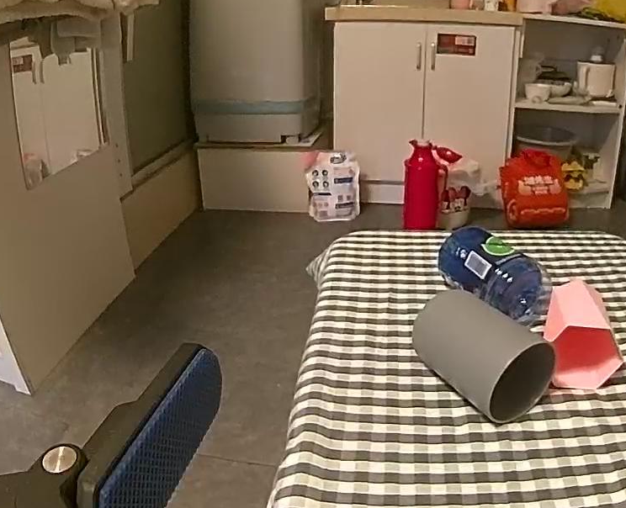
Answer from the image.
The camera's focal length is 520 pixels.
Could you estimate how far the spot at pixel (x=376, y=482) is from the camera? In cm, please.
around 32.5 centimetres

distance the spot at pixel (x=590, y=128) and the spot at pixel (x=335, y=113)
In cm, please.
around 111.5 centimetres

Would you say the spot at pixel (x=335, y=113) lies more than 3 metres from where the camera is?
no

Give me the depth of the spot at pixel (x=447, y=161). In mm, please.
around 1675 millimetres

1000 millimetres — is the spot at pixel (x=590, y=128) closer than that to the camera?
no

